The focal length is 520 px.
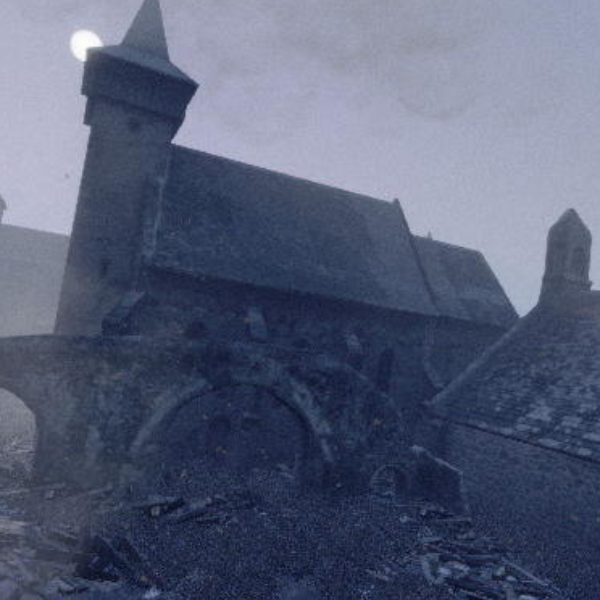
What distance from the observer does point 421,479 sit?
58.3 feet

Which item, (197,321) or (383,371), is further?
(383,371)

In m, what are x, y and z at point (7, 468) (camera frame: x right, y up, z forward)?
(-8.28, -4.78, 15.11)

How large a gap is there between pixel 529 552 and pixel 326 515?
5.74 meters

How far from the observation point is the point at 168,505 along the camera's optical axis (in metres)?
13.7

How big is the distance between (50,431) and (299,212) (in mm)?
14479

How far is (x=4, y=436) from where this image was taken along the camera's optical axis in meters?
19.4

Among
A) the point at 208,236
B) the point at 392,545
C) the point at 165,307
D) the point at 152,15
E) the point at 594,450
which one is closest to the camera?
the point at 392,545

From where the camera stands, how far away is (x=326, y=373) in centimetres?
1675

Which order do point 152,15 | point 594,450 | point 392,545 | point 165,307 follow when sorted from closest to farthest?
1. point 392,545
2. point 594,450
3. point 165,307
4. point 152,15

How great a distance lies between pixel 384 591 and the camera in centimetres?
1053

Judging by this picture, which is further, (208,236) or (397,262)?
(397,262)

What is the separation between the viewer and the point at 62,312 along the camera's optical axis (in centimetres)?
2005

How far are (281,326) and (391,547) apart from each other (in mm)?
9743

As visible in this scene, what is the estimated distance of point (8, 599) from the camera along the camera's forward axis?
9.07 metres

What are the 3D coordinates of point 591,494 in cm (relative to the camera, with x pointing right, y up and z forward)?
(861, -573, 1496)

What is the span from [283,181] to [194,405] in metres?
11.9

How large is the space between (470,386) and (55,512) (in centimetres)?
1610

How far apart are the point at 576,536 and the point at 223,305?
46.0 ft

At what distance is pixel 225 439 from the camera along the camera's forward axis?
20.0 meters

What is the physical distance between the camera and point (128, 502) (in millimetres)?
14474

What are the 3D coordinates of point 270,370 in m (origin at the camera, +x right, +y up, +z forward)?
(-0.90, -2.18, 16.15)

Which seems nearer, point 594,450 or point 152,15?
point 594,450
